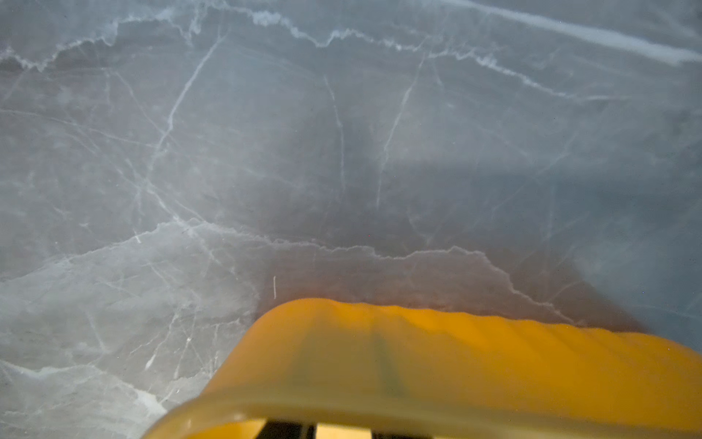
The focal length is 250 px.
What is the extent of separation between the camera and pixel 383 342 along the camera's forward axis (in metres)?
0.083

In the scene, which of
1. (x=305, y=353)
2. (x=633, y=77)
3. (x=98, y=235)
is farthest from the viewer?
(x=98, y=235)

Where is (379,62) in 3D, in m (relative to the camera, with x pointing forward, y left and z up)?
(0.100, -0.015, 0.057)

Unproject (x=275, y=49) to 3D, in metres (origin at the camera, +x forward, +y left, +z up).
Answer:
(0.101, 0.028, 0.062)

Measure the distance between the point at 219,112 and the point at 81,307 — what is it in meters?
0.126

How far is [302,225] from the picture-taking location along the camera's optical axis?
0.116 m

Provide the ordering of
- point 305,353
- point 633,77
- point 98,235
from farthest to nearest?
point 98,235
point 633,77
point 305,353

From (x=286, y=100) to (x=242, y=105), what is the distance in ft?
0.063

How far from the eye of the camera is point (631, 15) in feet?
0.304

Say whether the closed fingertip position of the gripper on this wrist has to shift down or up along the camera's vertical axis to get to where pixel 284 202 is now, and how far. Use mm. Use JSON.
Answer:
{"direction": "up", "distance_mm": 55}

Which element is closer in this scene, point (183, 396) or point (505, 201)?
point (505, 201)

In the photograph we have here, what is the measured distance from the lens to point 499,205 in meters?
0.110

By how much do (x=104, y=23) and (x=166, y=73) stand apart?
0.098 ft

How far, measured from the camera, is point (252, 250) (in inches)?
4.72

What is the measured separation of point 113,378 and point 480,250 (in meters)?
0.210

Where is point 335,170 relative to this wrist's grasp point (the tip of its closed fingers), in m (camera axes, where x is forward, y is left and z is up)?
(0.016, 0.002, 0.068)

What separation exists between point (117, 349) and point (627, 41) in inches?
10.72

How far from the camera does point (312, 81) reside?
4.04 inches

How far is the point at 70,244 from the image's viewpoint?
124 mm

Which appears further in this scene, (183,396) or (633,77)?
(183,396)

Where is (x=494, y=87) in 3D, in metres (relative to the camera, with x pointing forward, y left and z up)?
(0.100, -0.061, 0.047)

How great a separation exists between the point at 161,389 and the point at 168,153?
0.125m

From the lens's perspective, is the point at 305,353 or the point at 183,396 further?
the point at 183,396

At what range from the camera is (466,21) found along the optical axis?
96 millimetres

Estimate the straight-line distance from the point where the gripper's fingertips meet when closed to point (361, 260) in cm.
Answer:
3.9

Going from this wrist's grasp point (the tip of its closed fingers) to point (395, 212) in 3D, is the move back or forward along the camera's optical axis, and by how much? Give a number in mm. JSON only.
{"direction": "forward", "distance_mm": 18}

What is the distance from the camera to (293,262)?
0.395 ft
